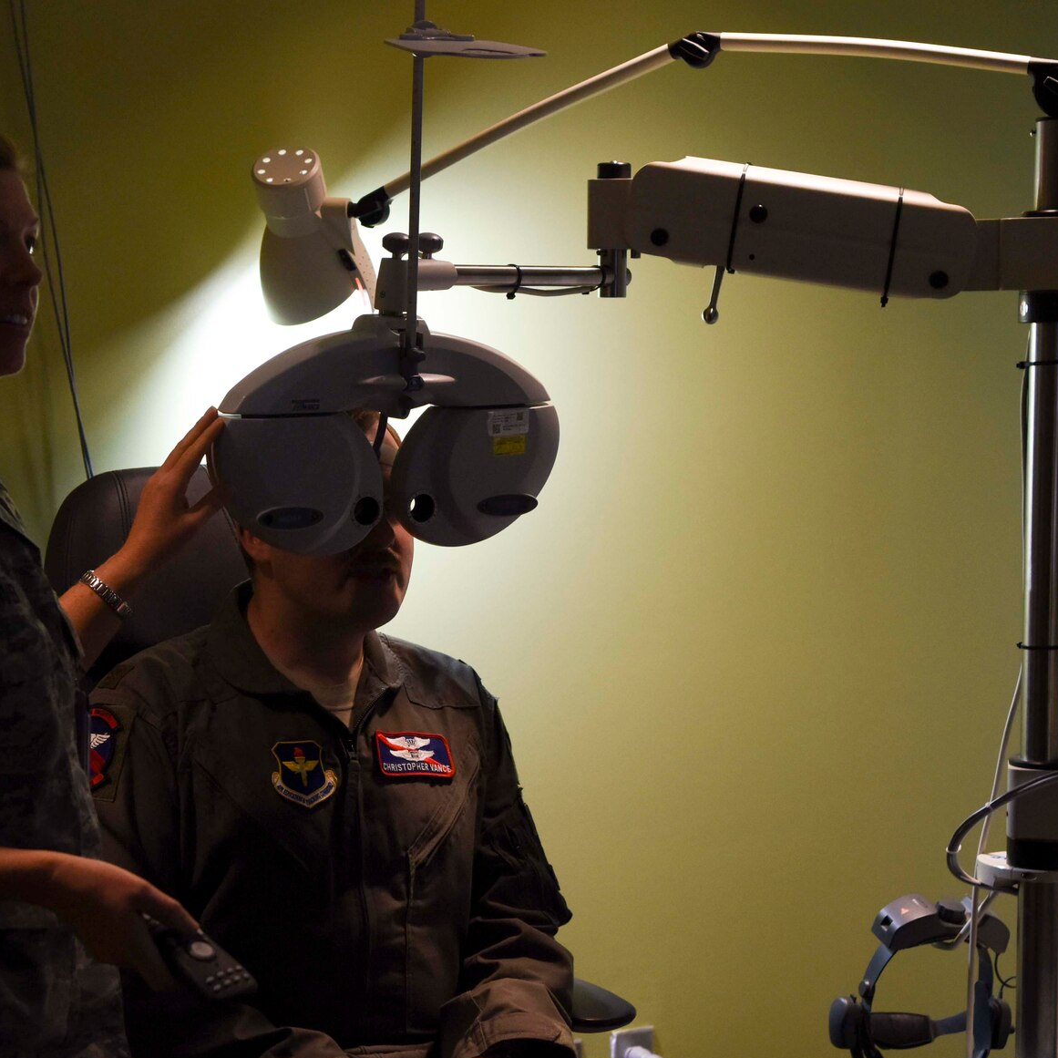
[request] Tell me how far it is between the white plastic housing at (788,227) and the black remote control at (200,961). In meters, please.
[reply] 0.93 meters
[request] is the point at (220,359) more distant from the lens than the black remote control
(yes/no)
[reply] yes
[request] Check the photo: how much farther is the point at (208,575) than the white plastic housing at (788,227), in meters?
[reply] 0.52 meters
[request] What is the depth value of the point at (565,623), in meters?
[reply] 3.56 meters
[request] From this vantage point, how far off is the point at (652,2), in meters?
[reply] 3.54 meters
